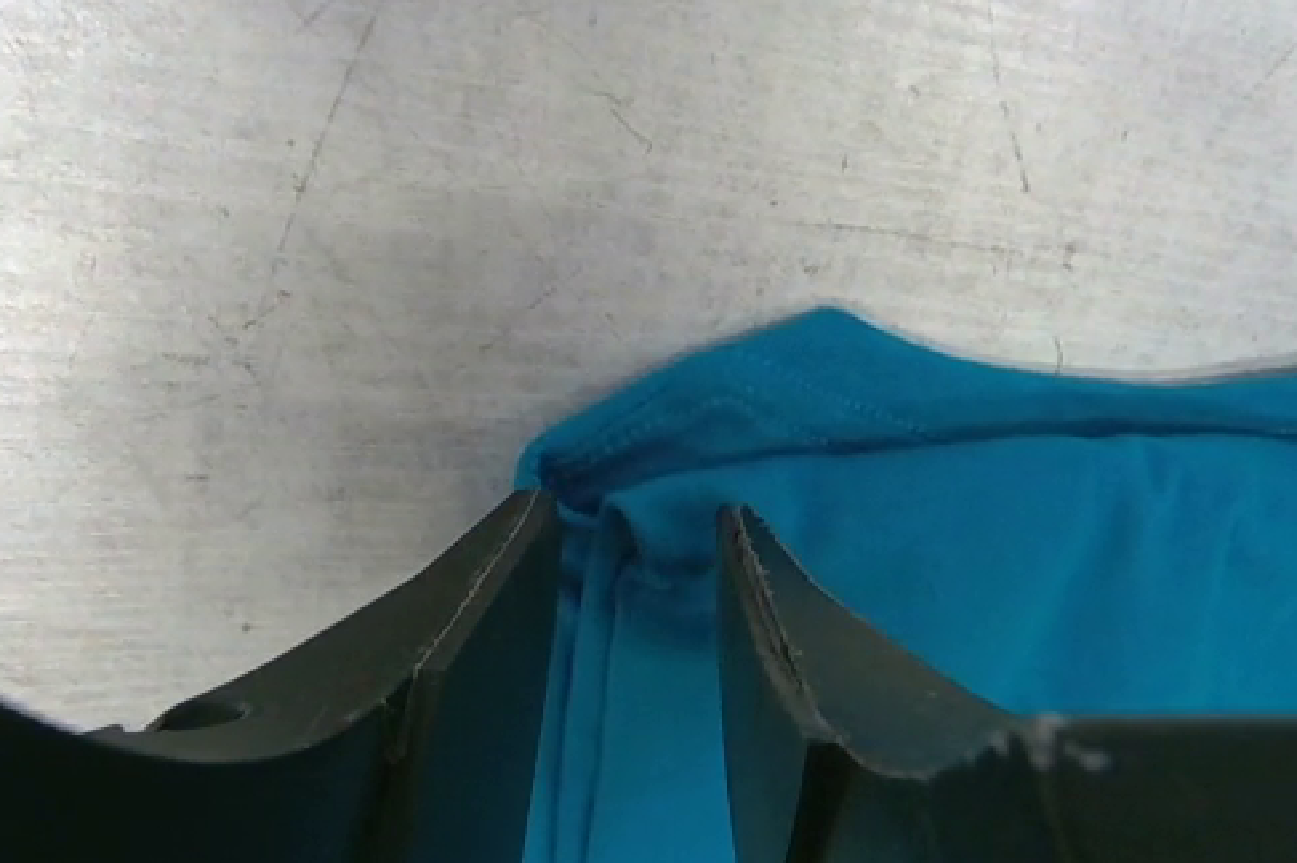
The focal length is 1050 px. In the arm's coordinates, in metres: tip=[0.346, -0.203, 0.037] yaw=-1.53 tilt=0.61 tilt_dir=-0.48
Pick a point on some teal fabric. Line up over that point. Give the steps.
Teal fabric: at (1263, 542)
Where the gripper would land: (604, 482)
Error right in the image ≈ 0.126 m
Error up in the image ≈ -0.025 m
Image right, in the arm's axes = (cos(yaw), sin(yaw)) = (cos(-1.53), sin(-1.53)) = (0.041, -0.999)
Image up, in the arm's axes = (-sin(yaw), cos(yaw)) = (0.999, 0.041)
Move = error right × image right + error up × image up = 0.126 × (0.041, -0.999) + (-0.025) × (0.999, 0.041) = (-0.020, -0.127) m
Goal = tip + move = (0.346, -0.203) + (-0.020, -0.127) = (0.326, -0.330) m
Length of the move = √((-0.020)² + (-0.127)²) = 0.129 m
Lined up already (within 0.02 m)? 0.129 ≥ 0.02, so no
